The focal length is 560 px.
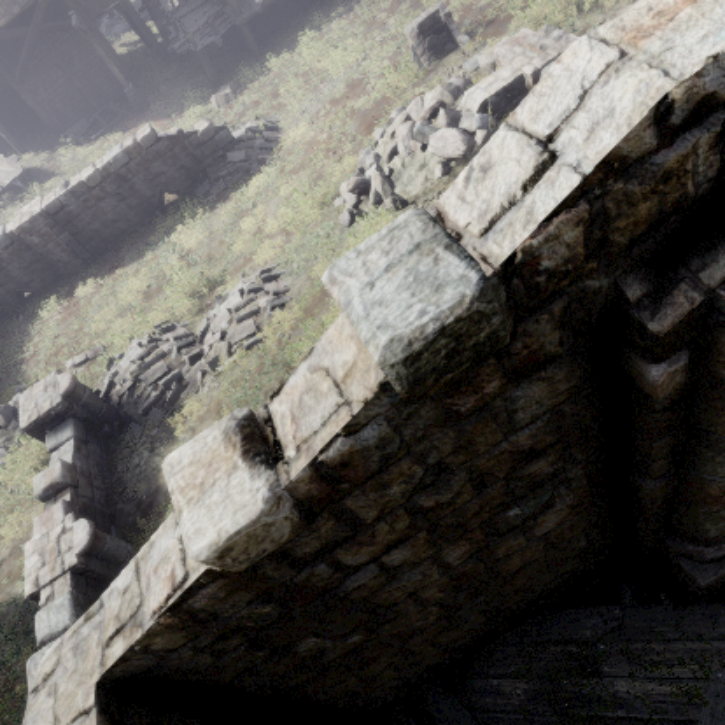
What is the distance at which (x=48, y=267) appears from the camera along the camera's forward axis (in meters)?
21.7

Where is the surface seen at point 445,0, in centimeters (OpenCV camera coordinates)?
(291, -1252, 2135)

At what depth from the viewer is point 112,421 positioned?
14.8 m

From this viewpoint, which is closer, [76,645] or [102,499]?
[76,645]

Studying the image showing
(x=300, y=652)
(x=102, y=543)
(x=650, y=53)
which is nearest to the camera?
(x=650, y=53)

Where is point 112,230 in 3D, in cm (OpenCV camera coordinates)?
(-947, -486, 2187)

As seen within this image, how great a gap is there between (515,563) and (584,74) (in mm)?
4067

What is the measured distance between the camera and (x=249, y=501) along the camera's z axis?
2941 mm

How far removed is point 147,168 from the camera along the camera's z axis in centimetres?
2111

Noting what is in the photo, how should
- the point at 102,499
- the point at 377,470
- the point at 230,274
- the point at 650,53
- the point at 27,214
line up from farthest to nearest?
1. the point at 27,214
2. the point at 230,274
3. the point at 102,499
4. the point at 377,470
5. the point at 650,53

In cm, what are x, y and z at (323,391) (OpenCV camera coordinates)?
(-22, 18, 310)

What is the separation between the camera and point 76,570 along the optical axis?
10.3 meters

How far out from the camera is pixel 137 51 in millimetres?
38198

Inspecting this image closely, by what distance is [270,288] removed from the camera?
14994 millimetres

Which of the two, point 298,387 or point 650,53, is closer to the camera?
point 650,53

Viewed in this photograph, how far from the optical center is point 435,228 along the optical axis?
290 centimetres

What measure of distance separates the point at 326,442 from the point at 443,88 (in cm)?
1380

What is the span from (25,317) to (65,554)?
1379 cm

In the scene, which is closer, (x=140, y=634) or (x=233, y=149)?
(x=140, y=634)

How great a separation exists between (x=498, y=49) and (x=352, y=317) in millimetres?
13967

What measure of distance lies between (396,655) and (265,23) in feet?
104

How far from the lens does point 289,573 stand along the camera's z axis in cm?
357

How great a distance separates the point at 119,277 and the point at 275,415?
61.1 feet
